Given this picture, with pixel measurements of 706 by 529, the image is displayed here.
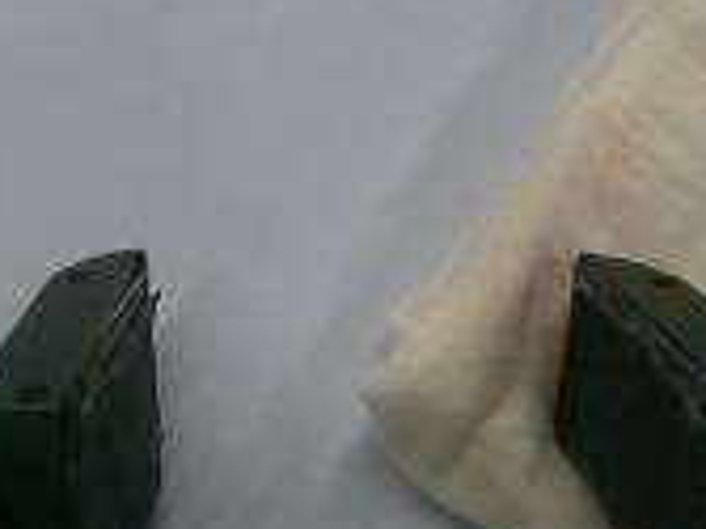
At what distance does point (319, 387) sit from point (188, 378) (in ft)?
0.052

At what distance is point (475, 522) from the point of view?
97 mm

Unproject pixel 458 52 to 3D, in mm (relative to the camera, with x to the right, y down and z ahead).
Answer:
(15, -31, 141)

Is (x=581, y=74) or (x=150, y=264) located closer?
(x=150, y=264)

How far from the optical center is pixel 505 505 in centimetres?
9.4

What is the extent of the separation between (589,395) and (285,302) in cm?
4.0

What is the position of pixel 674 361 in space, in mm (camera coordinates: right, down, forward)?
(28, 9, 81)

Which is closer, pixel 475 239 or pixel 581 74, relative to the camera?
pixel 475 239

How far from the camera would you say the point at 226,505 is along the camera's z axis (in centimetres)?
10.1

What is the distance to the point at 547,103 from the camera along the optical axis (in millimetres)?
138

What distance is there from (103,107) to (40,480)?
7.0cm

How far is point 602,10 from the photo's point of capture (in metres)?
0.150

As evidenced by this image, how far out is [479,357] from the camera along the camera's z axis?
96 mm

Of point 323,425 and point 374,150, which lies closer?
point 323,425

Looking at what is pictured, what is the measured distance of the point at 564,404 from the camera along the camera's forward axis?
98 millimetres

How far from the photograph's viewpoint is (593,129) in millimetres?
114

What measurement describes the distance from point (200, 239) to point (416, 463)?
4.1 cm

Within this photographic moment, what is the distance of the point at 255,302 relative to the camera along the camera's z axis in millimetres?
115

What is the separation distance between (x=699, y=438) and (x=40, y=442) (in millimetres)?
53

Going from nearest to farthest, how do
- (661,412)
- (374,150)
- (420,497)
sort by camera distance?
(661,412), (420,497), (374,150)

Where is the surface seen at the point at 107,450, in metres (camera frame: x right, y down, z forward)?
(-0.021, 0.016, 0.077)

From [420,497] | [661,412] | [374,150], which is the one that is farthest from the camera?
[374,150]
